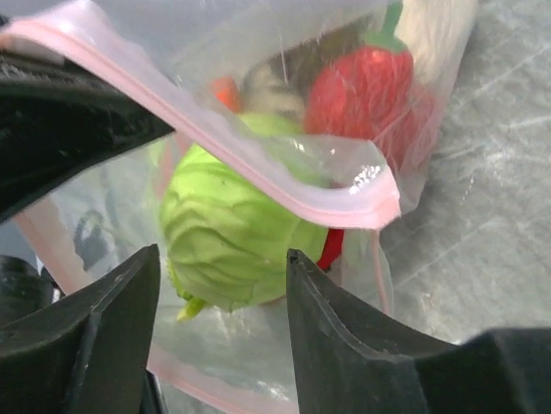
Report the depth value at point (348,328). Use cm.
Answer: 8.2cm.
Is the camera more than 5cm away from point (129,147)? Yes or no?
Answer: Yes.
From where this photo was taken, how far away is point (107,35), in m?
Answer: 0.087m.
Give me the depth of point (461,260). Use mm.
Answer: 290mm.
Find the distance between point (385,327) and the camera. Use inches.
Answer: 3.3in.
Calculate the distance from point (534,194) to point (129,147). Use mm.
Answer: 268mm.
